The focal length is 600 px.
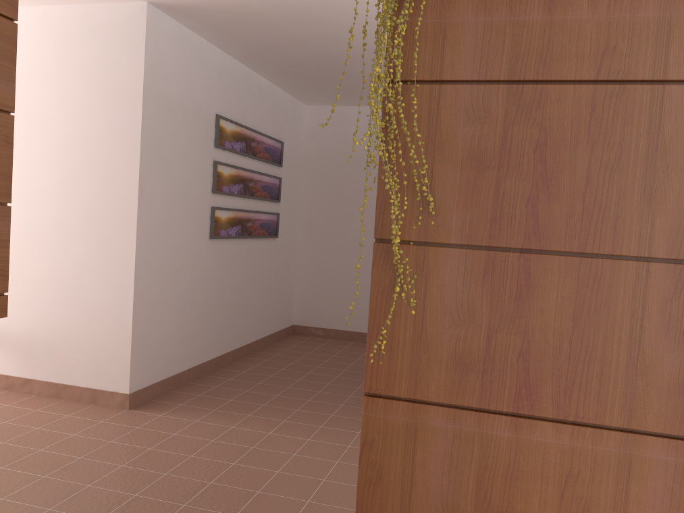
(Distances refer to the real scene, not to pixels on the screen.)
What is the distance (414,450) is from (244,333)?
3.99 meters

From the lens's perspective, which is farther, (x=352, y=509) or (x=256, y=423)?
(x=256, y=423)

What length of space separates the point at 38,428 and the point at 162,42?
7.94ft

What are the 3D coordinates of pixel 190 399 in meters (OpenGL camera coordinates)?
(-1.02, -0.96, -4.01)

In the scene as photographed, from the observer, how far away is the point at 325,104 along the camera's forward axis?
6.39 meters

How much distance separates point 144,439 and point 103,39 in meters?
2.41

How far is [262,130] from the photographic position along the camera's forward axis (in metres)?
5.40

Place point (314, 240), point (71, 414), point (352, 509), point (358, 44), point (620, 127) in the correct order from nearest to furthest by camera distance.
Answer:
point (620, 127)
point (352, 509)
point (71, 414)
point (358, 44)
point (314, 240)

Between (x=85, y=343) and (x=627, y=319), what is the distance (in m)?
3.35

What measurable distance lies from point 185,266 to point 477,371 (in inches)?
124

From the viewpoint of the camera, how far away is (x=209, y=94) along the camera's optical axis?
14.5 feet

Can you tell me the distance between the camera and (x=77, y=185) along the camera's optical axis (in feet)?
12.4

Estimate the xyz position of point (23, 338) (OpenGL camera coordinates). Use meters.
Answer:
(-2.08, -0.54, -3.93)

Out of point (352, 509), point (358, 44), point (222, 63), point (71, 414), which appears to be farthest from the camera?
point (222, 63)

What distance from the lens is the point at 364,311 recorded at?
6.40m

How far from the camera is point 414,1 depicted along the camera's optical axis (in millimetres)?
1483

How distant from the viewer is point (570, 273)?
1.41 m

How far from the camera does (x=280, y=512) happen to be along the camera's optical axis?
2.54 meters

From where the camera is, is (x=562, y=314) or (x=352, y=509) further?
(x=352, y=509)

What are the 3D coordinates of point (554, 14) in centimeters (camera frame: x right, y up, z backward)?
(50, 57, -140)

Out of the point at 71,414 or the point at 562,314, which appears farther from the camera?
the point at 71,414

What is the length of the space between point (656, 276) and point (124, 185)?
10.3 ft

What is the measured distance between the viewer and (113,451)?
3.07 metres
